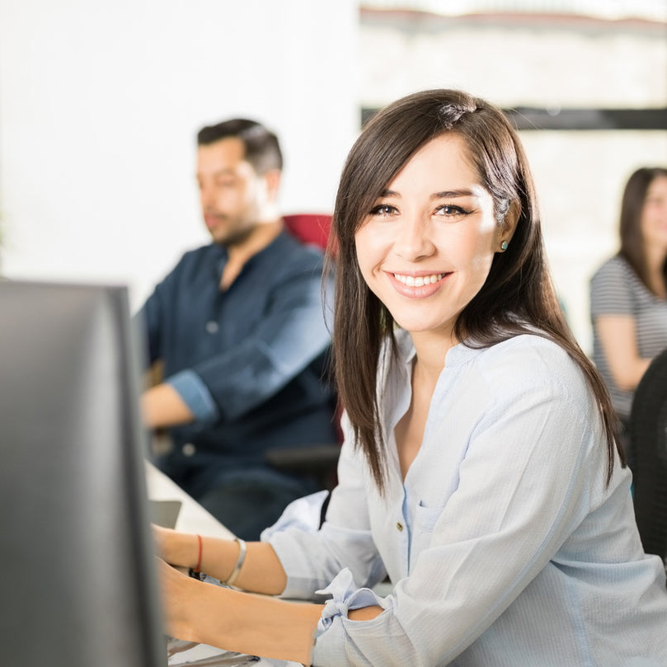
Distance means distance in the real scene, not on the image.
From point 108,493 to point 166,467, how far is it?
6.57 ft

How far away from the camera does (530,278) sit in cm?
121

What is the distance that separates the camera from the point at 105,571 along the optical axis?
0.50 metres

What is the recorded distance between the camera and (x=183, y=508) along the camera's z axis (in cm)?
166

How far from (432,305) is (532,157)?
3.38 meters

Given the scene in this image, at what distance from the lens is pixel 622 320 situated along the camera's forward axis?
9.69 ft

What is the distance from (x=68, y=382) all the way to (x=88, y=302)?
4 cm

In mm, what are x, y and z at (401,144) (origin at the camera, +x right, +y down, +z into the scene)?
(72, -200, 1130)

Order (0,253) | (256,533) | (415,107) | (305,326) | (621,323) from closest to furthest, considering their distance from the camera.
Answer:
(415,107) < (256,533) < (305,326) < (621,323) < (0,253)

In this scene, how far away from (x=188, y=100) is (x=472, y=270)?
9.73 feet

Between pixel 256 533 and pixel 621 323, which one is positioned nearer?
pixel 256 533

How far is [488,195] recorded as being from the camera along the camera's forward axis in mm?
1146

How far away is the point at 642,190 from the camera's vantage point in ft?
10.4

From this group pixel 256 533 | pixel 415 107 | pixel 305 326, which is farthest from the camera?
pixel 305 326

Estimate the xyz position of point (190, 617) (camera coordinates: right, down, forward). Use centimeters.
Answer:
(-14, 28, 101)

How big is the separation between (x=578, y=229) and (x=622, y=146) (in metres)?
0.39

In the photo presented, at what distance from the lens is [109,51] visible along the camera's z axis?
3830 millimetres

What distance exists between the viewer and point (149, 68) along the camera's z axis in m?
3.88

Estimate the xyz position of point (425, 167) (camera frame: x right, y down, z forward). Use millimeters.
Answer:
(98, -175, 1128)

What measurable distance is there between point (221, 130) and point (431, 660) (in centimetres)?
191

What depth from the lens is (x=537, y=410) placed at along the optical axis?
3.26ft

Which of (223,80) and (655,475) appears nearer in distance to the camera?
(655,475)

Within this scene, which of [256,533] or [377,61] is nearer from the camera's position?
[256,533]
